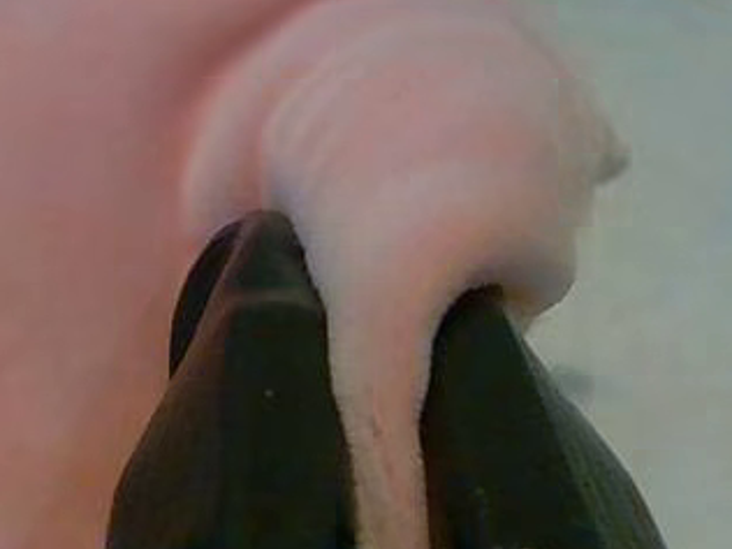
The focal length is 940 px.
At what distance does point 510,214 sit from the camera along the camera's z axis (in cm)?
7.7

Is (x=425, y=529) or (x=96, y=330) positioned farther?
(x=96, y=330)

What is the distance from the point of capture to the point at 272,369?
6.5 cm

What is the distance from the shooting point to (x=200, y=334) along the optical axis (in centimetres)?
7.2

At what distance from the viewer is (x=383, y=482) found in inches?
2.54

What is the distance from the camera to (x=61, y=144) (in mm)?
104

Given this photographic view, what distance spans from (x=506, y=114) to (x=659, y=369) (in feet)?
1.289

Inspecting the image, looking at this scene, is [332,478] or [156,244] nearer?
[332,478]

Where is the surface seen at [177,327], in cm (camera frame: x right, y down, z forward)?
(-1.8, 0.5, 8.6)

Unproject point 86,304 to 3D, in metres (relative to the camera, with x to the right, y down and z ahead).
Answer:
(-0.030, 0.003, 0.099)

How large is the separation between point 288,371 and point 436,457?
0.011m

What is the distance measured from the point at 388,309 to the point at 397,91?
3.0 cm

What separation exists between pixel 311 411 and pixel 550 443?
1.6 cm

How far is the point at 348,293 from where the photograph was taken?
70mm

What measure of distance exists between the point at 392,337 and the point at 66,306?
45 mm

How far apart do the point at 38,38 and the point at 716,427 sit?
1.240 ft

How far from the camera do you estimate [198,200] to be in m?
0.103

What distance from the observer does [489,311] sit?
2.93 inches

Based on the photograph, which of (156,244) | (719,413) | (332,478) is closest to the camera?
(332,478)

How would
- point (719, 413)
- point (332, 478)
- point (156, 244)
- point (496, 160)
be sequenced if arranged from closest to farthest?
point (332, 478), point (496, 160), point (156, 244), point (719, 413)

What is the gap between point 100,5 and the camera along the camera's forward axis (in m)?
0.110

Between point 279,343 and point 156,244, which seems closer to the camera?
point 279,343

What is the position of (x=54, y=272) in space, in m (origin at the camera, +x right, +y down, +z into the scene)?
(-0.034, 0.000, 0.098)
